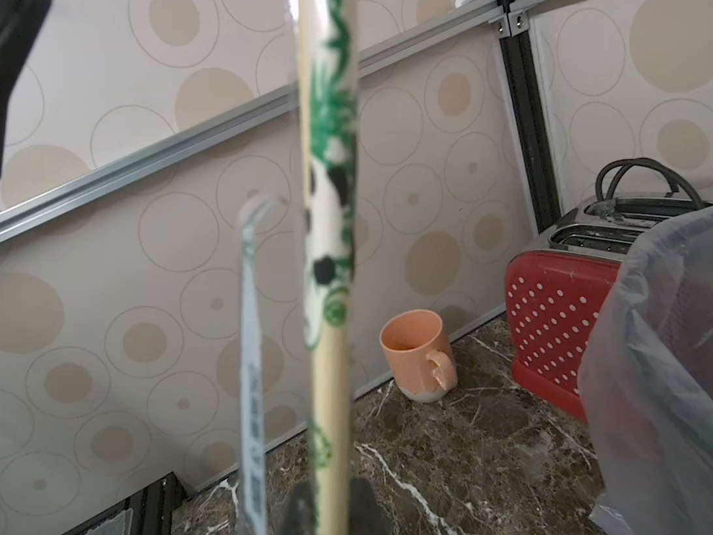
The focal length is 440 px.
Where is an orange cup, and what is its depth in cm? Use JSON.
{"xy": [431, 384], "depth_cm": 58.4}
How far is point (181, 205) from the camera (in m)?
0.590
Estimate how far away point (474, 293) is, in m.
0.770
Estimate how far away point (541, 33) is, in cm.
62.0
